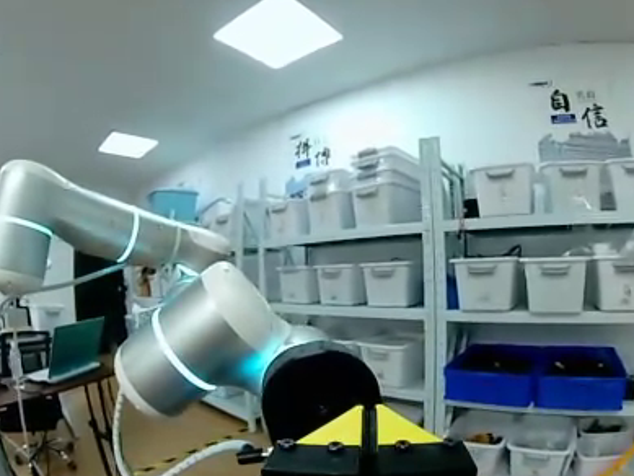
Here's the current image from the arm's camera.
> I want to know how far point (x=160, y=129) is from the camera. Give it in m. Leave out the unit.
3.22
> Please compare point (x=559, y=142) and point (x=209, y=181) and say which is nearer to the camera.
point (x=559, y=142)
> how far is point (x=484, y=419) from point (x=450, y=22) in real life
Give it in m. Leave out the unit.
2.33
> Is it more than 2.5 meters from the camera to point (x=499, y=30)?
no
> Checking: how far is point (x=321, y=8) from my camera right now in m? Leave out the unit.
1.70
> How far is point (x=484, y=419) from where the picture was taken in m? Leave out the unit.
1.48
